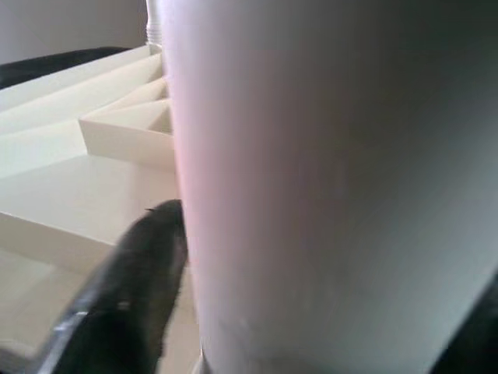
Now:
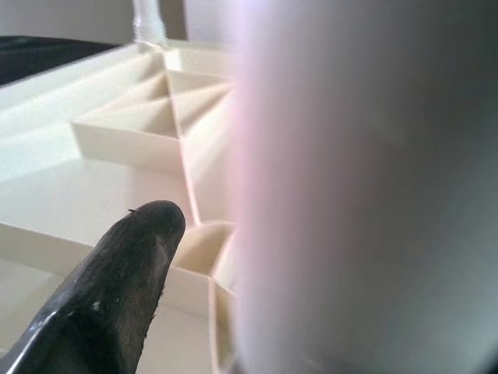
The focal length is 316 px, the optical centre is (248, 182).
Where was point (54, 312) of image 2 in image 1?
on the gripper
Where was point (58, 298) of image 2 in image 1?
on the gripper
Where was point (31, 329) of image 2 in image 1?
on the gripper
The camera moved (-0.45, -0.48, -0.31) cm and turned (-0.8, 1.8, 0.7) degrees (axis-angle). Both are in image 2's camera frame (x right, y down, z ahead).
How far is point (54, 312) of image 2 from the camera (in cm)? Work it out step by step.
Match in image 1: it moves with the camera, so can't triangulate
Depth ~ 5.5 cm
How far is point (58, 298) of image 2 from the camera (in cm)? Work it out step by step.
Match in image 1: it moves with the camera, so can't triangulate
Depth ~ 5.8 cm
